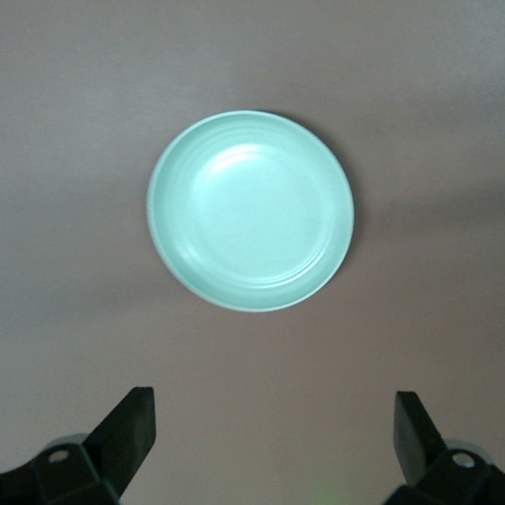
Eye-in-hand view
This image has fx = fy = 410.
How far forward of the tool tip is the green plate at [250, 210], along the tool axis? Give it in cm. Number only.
26.0
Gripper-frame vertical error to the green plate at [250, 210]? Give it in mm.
87 up
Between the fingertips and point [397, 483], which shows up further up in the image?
the fingertips
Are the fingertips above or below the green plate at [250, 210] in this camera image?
below
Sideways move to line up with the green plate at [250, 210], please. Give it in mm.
41 left
